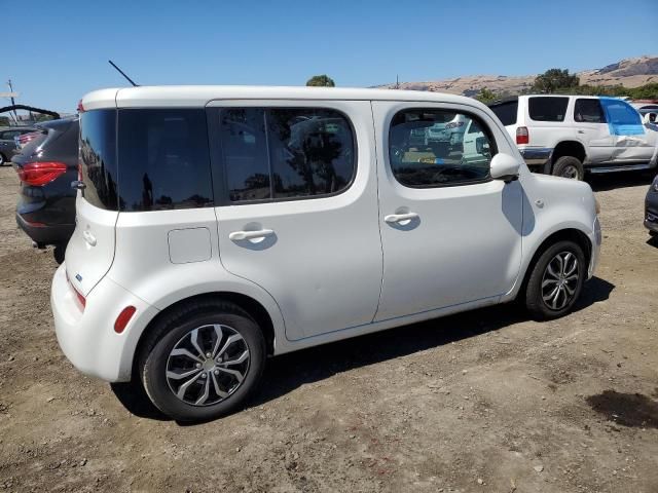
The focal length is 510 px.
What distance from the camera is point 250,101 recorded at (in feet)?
9.45

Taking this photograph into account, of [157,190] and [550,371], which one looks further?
[550,371]

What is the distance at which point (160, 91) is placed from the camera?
269 centimetres

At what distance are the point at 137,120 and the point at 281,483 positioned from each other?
196cm

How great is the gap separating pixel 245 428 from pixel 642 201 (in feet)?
29.8

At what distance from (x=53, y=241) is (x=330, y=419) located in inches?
143

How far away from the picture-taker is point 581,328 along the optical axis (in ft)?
13.5

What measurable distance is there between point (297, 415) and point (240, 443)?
0.40 meters

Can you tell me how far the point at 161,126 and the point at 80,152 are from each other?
71 centimetres

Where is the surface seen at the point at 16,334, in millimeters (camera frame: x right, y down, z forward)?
(-2558, 721, 4219)

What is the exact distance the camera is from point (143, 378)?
2801mm

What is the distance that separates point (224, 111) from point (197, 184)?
0.43m

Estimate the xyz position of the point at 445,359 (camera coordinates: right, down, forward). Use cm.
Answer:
(83, 81, 367)

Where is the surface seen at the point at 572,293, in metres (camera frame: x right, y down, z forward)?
(2.02, 0.39, 4.27)

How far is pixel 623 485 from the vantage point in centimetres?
241

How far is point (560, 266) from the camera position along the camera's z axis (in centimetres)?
415

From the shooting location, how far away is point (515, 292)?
13.2 feet

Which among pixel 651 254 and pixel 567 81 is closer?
pixel 651 254

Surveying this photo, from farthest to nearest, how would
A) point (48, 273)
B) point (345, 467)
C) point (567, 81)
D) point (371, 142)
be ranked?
point (567, 81), point (48, 273), point (371, 142), point (345, 467)

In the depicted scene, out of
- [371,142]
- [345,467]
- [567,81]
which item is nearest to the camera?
[345,467]

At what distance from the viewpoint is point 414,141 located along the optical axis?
3.43 meters

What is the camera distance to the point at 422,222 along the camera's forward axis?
340 cm

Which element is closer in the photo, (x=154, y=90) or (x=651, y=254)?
(x=154, y=90)
